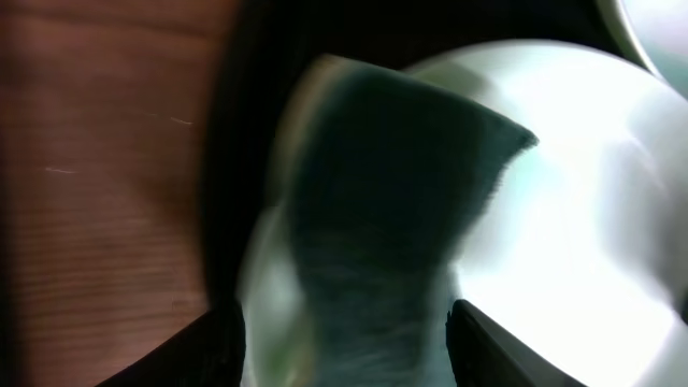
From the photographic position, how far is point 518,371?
6.0 centimetres

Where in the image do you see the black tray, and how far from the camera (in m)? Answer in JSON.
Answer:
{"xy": [242, 118], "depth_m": 0.122}

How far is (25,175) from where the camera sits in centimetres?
11.7

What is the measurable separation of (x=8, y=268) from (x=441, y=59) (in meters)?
0.169

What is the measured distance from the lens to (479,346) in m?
0.075

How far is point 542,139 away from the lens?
0.430 feet

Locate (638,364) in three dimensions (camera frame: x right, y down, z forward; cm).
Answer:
(12.4, 7.3, 14.7)

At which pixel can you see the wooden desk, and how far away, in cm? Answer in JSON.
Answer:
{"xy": [97, 184], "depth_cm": 12.0}

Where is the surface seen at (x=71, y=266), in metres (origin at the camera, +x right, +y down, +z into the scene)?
(-0.098, 0.026, 0.123)

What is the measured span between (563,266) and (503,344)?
0.090m

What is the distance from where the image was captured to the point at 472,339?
79 millimetres

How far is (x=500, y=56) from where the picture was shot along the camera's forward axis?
12.5 centimetres

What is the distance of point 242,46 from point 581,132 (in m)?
0.128

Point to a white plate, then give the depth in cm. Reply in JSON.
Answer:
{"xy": [586, 215], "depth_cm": 13.7}

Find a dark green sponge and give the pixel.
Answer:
[388, 204]

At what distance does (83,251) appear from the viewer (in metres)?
0.123

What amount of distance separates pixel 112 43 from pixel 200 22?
1.17 inches

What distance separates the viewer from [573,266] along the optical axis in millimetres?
139
